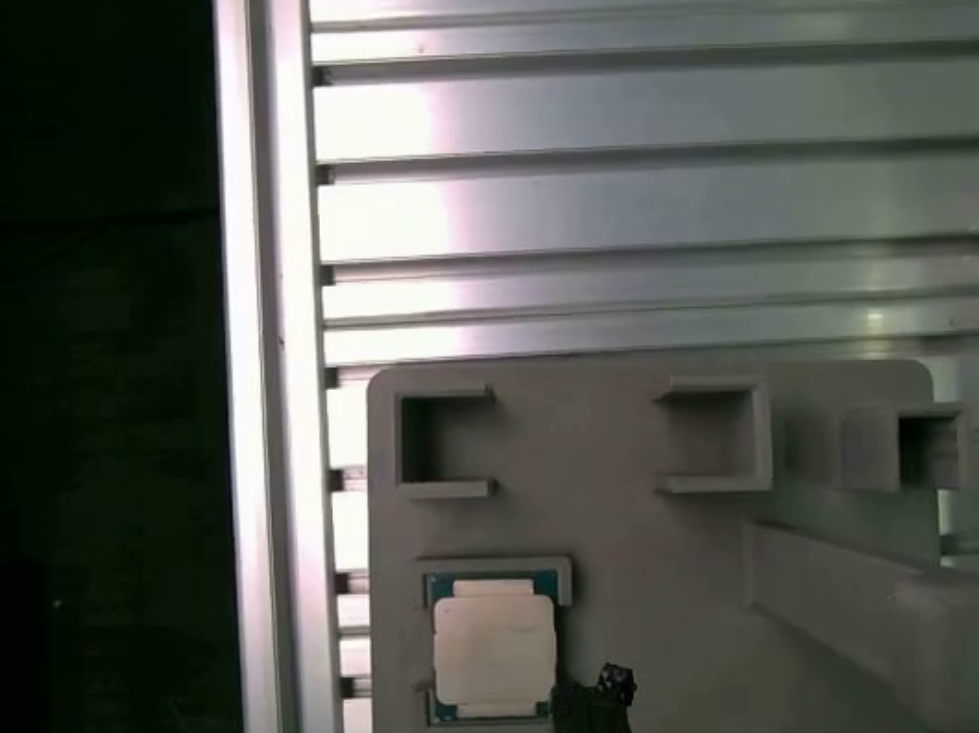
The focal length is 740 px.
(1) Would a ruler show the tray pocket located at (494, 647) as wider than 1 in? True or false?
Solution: true
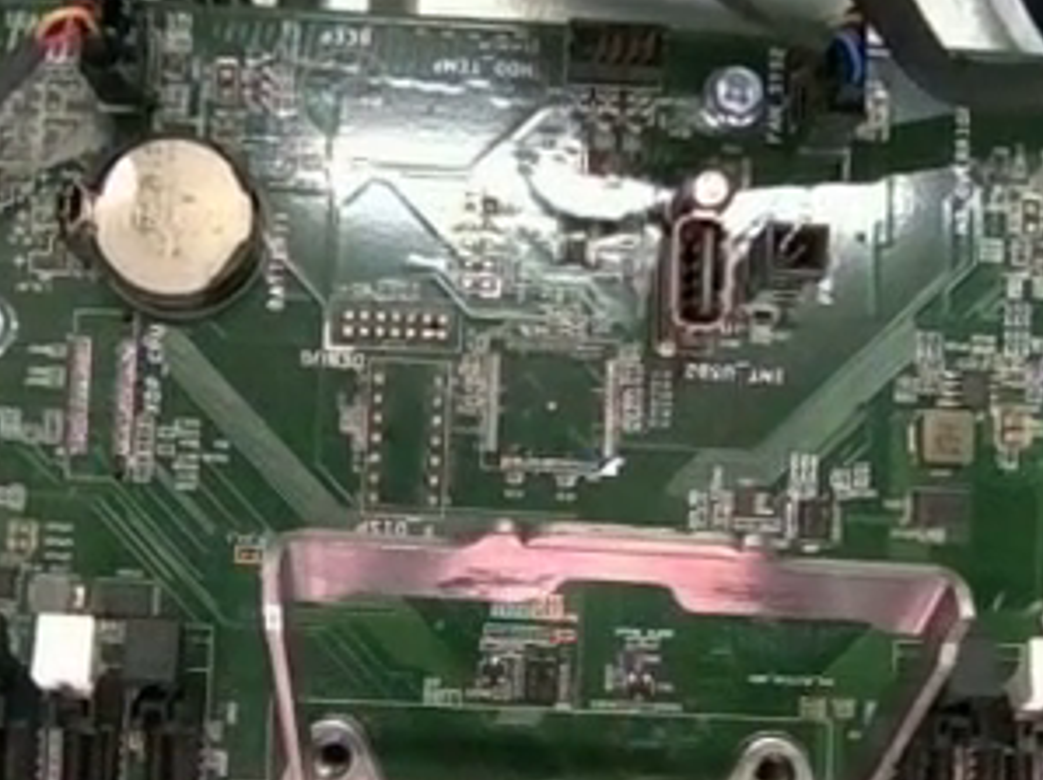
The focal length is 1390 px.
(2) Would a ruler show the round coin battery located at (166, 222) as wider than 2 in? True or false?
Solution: false
